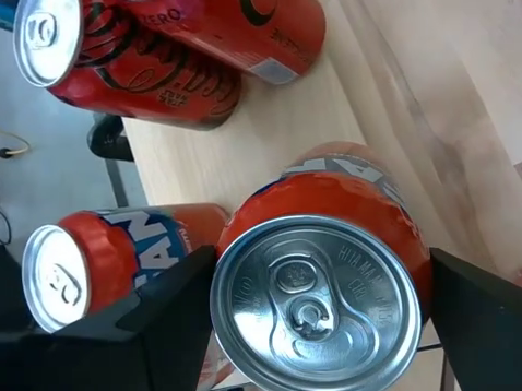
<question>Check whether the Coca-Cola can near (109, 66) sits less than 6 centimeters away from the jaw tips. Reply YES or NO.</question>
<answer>NO</answer>
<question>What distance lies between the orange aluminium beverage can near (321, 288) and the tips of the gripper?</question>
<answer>That's about 22 millimeters.</answer>
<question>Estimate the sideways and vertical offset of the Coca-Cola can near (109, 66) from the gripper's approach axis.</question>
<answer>Move the gripper 96 millimeters left and 58 millimeters up.</answer>
